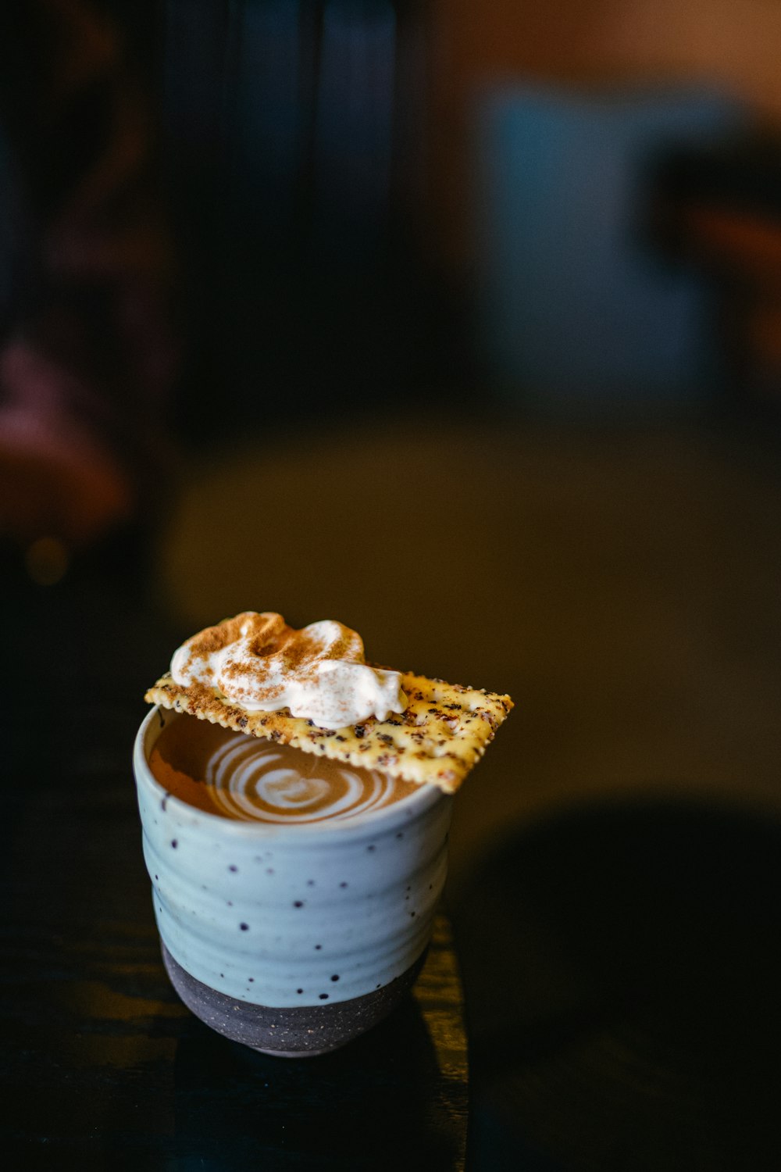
1. What distance is the dark glazed base of cup located at column 293, row 1020 from the camera at (meters)?
0.394 meters.
2. Tell me the distance from the viewpoint to the cracker located at column 370, row 743. Measure in meters.
0.399 meters.
3. Is the point at column 778, row 923 nearer the camera than the point at column 211, row 994, or is it the reverse?
The point at column 211, row 994.
4. camera-to-point at column 32, row 852 minus camera-to-rim of cup located at column 273, row 829 (meters)?
0.109 meters.
